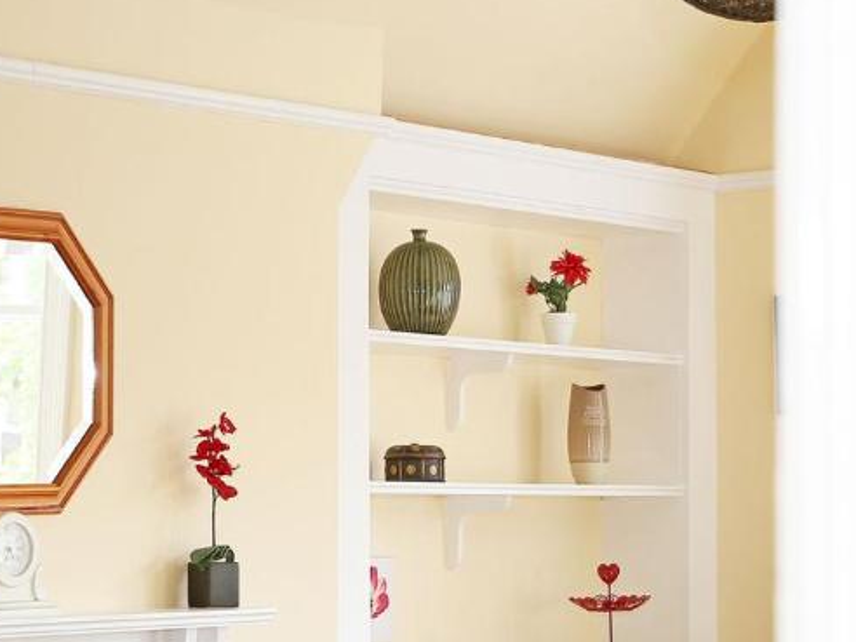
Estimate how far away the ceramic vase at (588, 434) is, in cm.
681.6
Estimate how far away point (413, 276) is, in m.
6.129
